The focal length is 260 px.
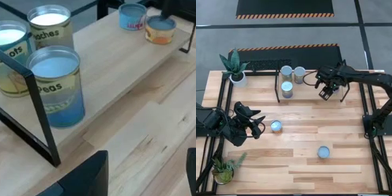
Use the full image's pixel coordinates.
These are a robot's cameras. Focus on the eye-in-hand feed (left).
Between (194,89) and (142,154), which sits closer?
(142,154)

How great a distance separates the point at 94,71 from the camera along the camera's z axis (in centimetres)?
48.4

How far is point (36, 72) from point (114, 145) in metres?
0.174

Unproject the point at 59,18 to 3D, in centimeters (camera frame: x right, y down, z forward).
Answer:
(-6.0, -12.6, 42.6)

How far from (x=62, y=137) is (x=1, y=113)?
0.527 ft

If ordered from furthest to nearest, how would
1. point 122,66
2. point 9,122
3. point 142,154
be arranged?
1. point 122,66
2. point 9,122
3. point 142,154

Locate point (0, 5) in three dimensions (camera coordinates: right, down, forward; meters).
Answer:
(-0.975, -0.932, 2.753)

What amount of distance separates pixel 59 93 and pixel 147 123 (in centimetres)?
18.3

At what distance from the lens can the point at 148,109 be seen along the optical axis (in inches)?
18.57

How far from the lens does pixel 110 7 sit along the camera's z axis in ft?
2.364

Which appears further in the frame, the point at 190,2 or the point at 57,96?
the point at 190,2

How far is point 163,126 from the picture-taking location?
441mm

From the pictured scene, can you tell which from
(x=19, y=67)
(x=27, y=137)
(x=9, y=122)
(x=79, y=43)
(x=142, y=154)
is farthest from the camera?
(x=79, y=43)

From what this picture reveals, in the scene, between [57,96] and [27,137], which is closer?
[57,96]

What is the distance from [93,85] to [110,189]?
18.0 cm

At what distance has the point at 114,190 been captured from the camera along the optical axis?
0.361 m

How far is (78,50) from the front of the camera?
53.2 centimetres

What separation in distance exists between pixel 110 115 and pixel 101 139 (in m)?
0.056

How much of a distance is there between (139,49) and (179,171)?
0.879 ft

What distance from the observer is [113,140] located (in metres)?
0.426

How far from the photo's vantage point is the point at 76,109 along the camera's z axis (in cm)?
37.6

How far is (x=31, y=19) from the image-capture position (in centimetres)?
42.5

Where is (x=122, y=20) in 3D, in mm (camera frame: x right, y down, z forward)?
(56, -173, 588)
